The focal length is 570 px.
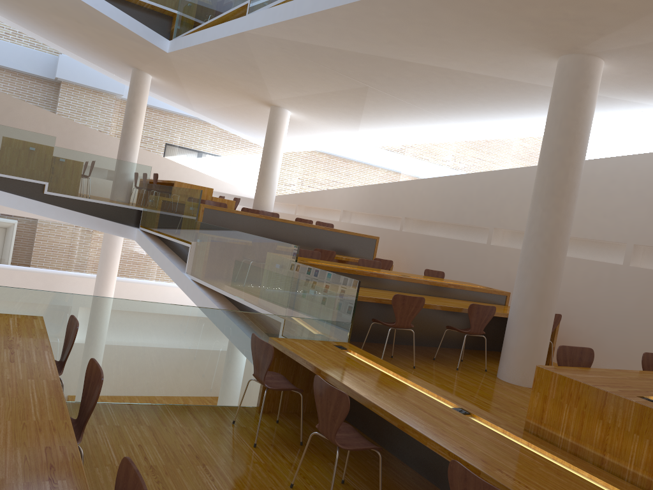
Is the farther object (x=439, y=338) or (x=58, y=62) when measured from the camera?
(x=58, y=62)

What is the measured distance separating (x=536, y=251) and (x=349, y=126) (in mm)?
6625

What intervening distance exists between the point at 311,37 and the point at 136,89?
6.75 metres

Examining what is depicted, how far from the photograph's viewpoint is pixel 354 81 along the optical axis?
8.44m

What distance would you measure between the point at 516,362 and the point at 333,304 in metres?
1.94

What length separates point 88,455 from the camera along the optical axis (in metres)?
3.27

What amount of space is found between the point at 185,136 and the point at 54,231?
4080 mm

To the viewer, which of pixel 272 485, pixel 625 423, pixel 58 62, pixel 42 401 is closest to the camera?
pixel 42 401

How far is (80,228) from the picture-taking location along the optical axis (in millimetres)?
14095

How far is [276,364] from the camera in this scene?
14.8ft

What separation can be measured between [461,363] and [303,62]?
188 inches

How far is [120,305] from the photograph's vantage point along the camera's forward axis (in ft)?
13.4

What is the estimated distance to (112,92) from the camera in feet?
46.3

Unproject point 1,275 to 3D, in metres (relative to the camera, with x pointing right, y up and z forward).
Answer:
(-7.56, -0.72, 13.15)

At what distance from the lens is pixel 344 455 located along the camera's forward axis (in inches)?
156

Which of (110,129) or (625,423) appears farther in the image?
(110,129)

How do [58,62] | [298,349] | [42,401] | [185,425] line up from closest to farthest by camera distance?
[42,401]
[185,425]
[298,349]
[58,62]

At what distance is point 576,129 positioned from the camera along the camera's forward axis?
17.8 ft

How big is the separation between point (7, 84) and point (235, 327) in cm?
1161

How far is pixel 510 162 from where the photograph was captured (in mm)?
8610

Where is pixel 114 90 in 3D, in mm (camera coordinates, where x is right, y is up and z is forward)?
(-5293, 3860, 14116)

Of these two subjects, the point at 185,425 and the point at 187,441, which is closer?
the point at 187,441

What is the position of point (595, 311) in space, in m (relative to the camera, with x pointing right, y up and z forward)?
(3.30, -0.82, 6.93)
